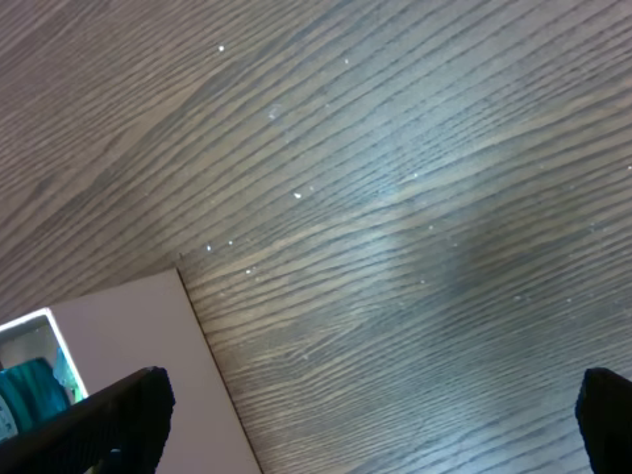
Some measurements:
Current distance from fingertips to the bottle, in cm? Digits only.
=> 34.0
